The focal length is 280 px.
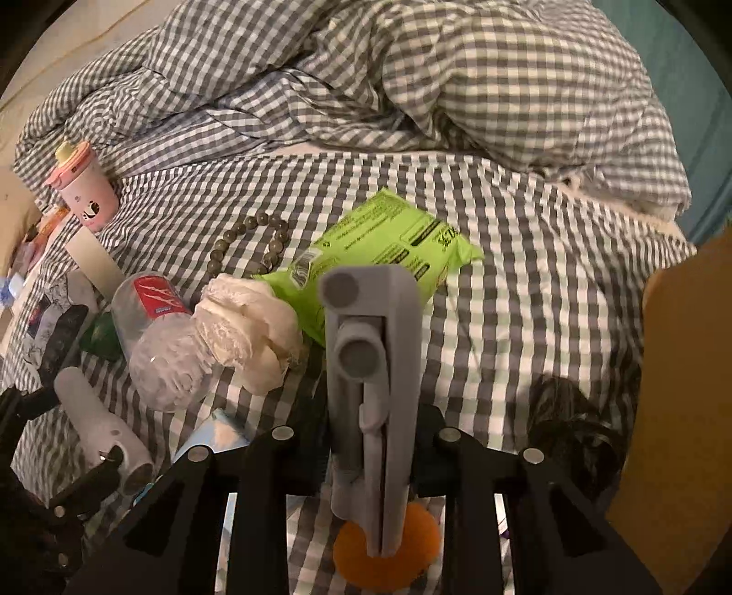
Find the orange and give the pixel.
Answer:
[384, 563]

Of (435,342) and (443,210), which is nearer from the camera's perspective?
(435,342)

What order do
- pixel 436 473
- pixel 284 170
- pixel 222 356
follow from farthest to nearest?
pixel 284 170, pixel 222 356, pixel 436 473

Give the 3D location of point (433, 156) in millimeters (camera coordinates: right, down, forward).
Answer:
(70, -158, 260)

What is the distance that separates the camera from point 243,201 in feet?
0.85

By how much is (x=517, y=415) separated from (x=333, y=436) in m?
0.12

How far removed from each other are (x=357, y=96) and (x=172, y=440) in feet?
1.20

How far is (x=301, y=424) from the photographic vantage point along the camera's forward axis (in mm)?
84

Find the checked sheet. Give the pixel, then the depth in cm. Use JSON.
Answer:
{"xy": [526, 284], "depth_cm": 18.7}

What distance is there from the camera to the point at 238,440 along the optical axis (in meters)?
0.13

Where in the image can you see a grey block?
(371, 389)

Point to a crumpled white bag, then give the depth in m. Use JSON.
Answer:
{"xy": [252, 330], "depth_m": 0.136}

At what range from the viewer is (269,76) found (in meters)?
0.24

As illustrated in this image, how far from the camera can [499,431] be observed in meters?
0.14

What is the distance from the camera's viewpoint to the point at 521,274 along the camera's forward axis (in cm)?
19.1

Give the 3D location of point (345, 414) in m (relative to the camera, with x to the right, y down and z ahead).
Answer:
(-0.006, 0.032, 0.080)

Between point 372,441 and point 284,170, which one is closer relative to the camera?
point 372,441

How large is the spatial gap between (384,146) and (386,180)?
0.06 m

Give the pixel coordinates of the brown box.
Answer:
[686,366]

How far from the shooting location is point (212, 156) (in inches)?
12.20

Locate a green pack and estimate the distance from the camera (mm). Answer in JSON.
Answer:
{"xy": [380, 256], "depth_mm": 174}

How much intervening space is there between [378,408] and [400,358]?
15mm

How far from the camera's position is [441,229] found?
0.18 metres
